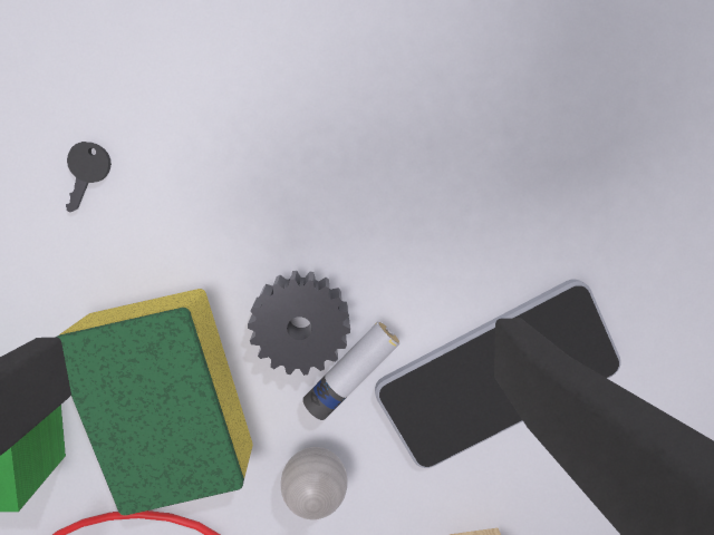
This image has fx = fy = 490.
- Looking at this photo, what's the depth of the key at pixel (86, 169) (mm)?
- Around 256 millimeters.
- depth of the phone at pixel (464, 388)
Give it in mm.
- Roughly 295 millimeters.
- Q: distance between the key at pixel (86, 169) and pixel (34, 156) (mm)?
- Approximately 29 millimeters.
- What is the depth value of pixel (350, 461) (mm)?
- The depth is 312 millimeters.
